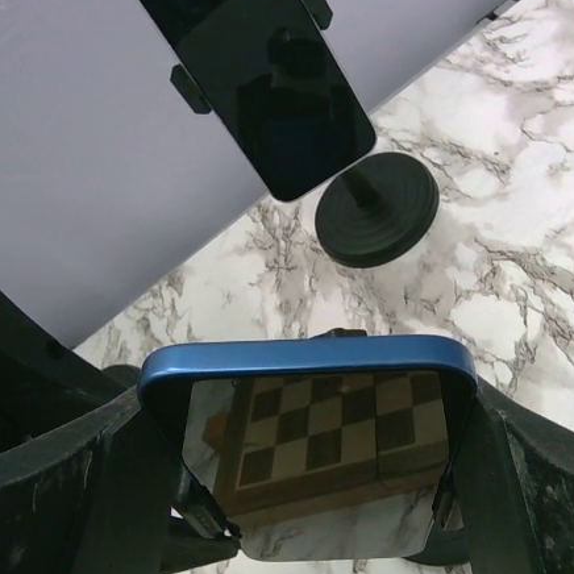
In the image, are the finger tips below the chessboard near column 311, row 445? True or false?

False.

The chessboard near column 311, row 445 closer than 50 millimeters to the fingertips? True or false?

true

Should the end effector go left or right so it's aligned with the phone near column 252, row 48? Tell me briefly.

Left, as far as I can tell.

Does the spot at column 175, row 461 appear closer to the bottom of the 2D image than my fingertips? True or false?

True.

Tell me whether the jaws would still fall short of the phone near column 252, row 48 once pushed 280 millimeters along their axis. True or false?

false

